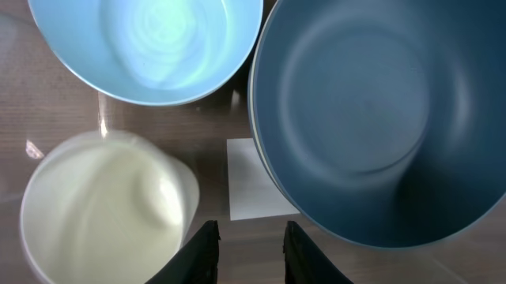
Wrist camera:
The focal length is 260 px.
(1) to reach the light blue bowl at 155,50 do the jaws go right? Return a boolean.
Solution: False
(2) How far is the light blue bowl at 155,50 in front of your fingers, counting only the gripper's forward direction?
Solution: 125 millimetres.
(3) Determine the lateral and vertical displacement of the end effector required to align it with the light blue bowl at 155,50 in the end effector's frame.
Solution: 71 millimetres left, 51 millimetres up.
